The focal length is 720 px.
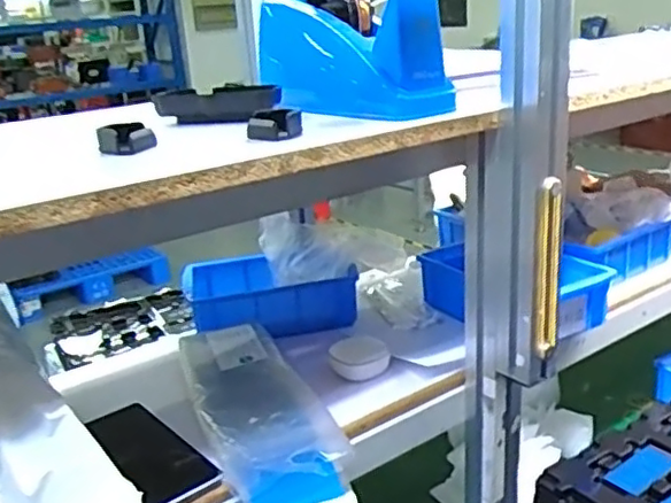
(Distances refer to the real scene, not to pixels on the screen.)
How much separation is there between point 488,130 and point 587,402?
3.346 feet

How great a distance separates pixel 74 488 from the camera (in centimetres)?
47.0

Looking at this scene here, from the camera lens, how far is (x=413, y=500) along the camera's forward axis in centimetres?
101.7

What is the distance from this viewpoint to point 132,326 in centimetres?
113.2

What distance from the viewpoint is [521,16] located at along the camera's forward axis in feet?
1.88

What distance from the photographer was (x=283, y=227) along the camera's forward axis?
968 mm

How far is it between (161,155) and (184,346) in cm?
27.9

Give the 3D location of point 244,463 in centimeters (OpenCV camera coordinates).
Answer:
(-7.4, 17.1, 58.0)

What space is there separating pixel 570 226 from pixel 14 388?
776 mm

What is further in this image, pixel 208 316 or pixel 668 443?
pixel 208 316

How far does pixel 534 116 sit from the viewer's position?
595mm

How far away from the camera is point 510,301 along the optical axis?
658mm

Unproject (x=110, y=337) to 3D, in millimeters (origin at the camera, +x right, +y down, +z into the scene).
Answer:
(-346, 132, 1104)

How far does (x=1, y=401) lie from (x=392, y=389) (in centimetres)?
36.6

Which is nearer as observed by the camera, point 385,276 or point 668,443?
point 668,443

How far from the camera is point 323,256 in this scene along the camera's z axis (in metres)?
0.91

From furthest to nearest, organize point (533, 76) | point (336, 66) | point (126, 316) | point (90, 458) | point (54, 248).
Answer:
point (126, 316), point (336, 66), point (533, 76), point (90, 458), point (54, 248)

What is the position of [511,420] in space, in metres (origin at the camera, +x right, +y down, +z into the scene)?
(0.176, 0.170, 0.718)

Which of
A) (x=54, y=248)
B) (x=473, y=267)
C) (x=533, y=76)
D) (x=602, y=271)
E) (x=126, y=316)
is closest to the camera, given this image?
(x=54, y=248)

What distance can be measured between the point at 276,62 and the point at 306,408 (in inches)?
15.46

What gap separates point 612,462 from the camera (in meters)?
0.69

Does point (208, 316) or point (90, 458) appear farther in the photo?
point (208, 316)

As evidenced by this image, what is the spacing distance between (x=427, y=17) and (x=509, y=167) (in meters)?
0.14
